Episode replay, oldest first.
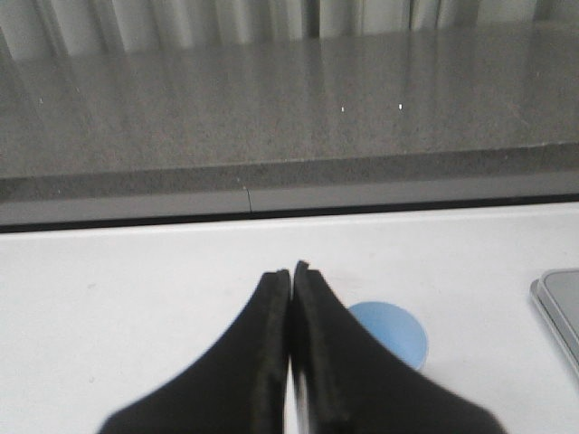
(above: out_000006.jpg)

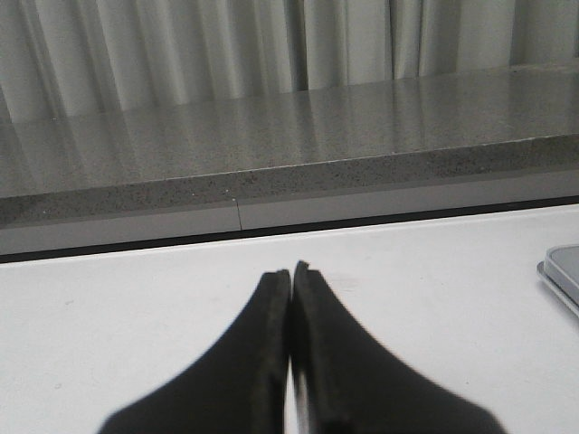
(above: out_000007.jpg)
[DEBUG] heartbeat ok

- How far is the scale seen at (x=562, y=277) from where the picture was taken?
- I'd estimate 382 mm.
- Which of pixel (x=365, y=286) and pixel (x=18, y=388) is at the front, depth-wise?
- It looks like pixel (x=18, y=388) is nearer.
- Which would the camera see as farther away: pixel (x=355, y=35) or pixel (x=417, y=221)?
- Pixel (x=355, y=35) is deeper.
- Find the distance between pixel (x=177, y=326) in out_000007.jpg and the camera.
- 438 mm.
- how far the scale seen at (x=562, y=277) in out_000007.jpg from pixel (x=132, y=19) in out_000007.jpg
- Roughly 1071 mm in a straight line.
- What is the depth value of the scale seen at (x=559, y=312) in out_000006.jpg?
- It's roughly 404 mm from the lens.
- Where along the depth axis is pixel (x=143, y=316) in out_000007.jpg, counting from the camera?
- Pixel (x=143, y=316) in out_000007.jpg sits about 461 mm away.
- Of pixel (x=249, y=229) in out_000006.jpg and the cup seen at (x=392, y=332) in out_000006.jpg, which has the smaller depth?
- The cup seen at (x=392, y=332) in out_000006.jpg is nearer the lens.
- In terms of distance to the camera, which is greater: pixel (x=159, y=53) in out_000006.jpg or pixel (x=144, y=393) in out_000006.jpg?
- The farther one is pixel (x=159, y=53) in out_000006.jpg.
